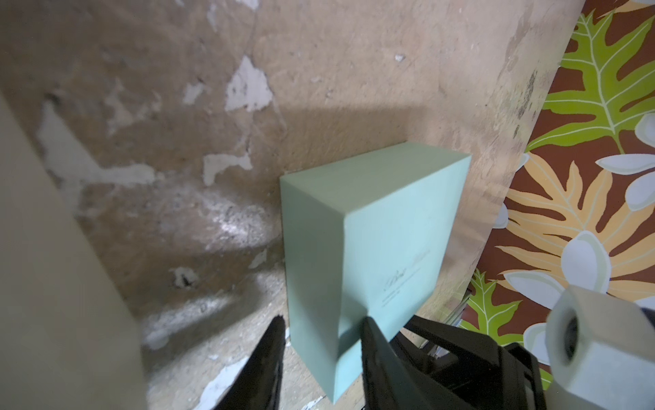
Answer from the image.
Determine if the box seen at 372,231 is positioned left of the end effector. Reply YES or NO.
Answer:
NO.
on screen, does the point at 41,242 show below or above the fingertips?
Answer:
Above.
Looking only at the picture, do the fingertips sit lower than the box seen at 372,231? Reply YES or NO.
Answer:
YES.
